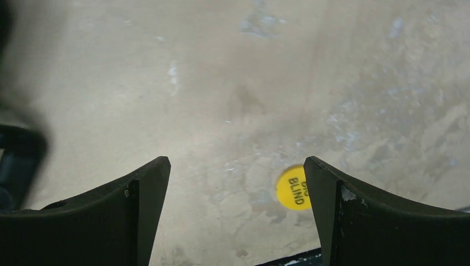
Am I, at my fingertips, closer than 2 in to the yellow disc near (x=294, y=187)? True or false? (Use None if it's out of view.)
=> False.
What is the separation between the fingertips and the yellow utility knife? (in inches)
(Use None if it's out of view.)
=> None
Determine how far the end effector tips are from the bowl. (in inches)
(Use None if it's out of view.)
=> None
